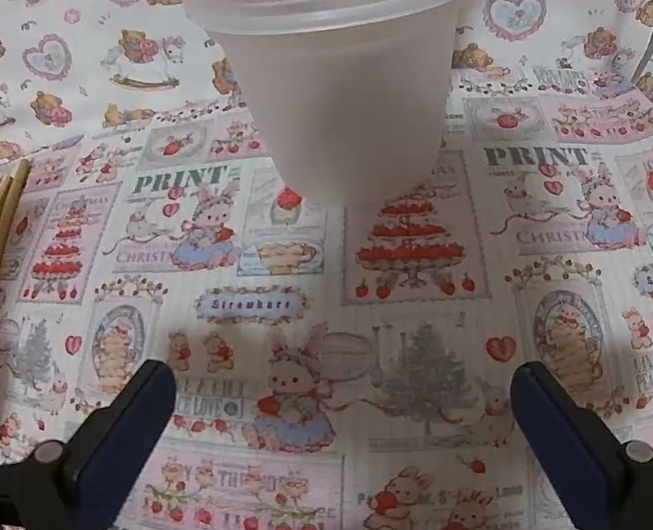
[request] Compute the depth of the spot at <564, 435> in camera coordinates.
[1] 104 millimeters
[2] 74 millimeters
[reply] [2] 74 millimeters
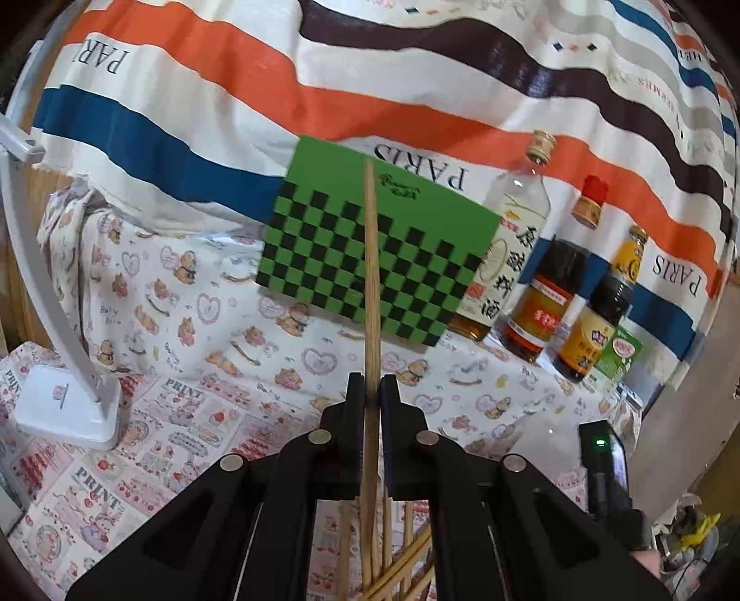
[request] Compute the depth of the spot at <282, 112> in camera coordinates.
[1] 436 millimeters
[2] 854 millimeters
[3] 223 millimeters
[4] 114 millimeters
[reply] [3] 223 millimeters
